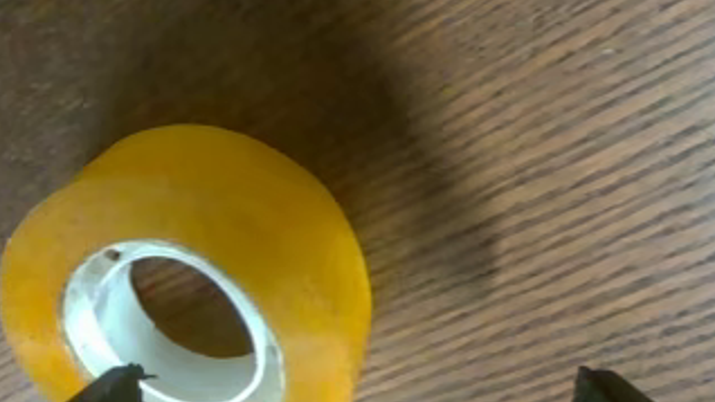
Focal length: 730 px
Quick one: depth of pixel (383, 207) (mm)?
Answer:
114 millimetres
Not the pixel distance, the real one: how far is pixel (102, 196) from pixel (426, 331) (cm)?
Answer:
5.6 centimetres
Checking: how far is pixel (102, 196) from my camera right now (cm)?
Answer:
9.9 centimetres
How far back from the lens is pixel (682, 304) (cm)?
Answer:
11.2 centimetres
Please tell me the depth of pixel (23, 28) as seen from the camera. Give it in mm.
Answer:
111 millimetres
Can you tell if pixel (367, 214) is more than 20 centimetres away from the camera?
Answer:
No
